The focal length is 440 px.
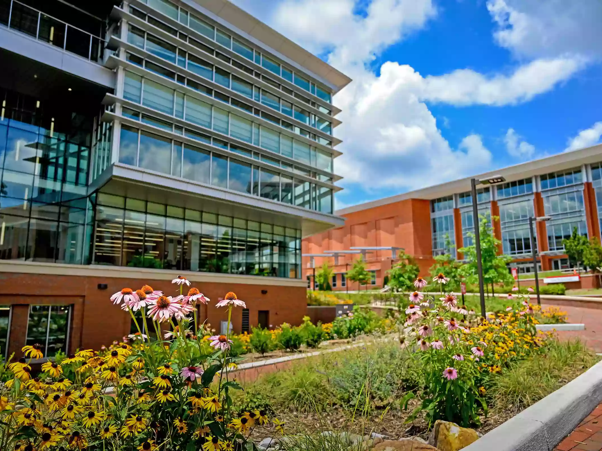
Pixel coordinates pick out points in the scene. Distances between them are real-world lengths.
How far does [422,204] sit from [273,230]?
38497 millimetres

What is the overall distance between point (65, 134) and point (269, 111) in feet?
35.1

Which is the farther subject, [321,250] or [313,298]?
[321,250]

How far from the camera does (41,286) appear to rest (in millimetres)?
17247

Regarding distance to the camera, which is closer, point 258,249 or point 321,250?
point 258,249

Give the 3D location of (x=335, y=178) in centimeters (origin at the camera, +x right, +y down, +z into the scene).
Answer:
(225, -301, 2866)

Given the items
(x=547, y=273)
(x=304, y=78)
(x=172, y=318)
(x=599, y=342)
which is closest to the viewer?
(x=172, y=318)

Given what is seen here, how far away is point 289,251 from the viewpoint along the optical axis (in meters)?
28.0

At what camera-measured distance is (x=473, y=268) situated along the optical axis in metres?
29.0

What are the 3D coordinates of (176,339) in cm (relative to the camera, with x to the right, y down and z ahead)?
(-107, 99, 385)

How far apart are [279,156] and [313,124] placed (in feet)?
13.5

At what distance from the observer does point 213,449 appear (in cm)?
326

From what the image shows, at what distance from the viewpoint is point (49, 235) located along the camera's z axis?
19646mm

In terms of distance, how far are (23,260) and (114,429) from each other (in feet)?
56.8

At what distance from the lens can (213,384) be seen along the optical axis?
5346 mm

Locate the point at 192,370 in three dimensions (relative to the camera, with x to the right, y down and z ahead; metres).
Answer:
(-0.87, 1.16, 3.59)

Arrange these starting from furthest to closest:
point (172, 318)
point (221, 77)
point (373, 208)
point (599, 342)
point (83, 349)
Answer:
1. point (373, 208)
2. point (221, 77)
3. point (83, 349)
4. point (599, 342)
5. point (172, 318)

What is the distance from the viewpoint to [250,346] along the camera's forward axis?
15481 mm

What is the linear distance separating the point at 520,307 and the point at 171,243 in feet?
56.6

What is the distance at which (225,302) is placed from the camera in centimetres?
388

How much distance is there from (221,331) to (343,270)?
45127mm

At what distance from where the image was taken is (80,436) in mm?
3442

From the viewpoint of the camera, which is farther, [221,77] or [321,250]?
[321,250]
